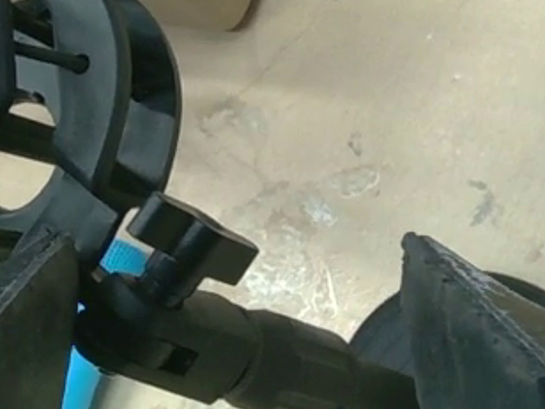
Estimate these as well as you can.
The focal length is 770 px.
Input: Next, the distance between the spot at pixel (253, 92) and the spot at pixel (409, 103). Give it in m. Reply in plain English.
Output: Straight line: 0.094 metres.
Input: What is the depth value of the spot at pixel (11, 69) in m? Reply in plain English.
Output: Roughly 0.142 metres from the viewpoint.
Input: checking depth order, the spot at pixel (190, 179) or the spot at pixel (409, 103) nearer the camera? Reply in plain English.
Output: It looks like the spot at pixel (409, 103) is nearer.
